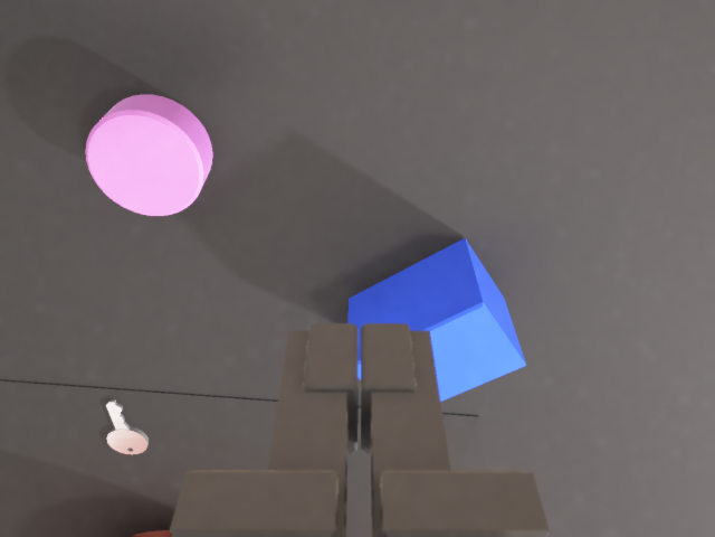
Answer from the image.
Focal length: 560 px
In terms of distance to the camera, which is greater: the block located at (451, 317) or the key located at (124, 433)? the key
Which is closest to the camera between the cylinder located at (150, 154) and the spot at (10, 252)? the cylinder located at (150, 154)
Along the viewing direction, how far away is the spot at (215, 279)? approx. 292 mm
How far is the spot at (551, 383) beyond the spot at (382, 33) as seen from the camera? approx. 116 mm
